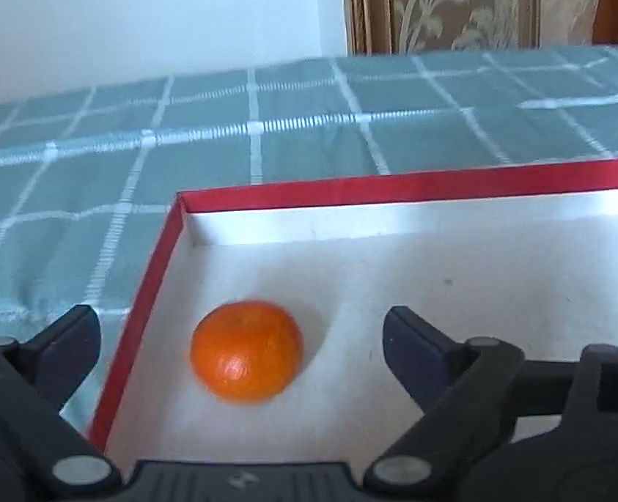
Checking the orange mandarin near (245, 350) against the white floor near (404, 267), the farther from the camera turns out to be the white floor.
The estimated distance from the orange mandarin near (245, 350) to the surface at (58, 466) is 13.8 cm.
The segment joining the white floor near (404, 267) and the surface at (140, 360) has a length of 13.9 cm.
Seen from the camera, the surface at (140, 360) lies at a depth of 21.7 cm.
The depth of the surface at (58, 466) is 6.1 cm.
From the lens, the surface at (568, 53) is about 56.4 cm away.
Of the surface at (537, 100) and the surface at (327, 160), the more distant from the viewpoint is the surface at (537, 100).
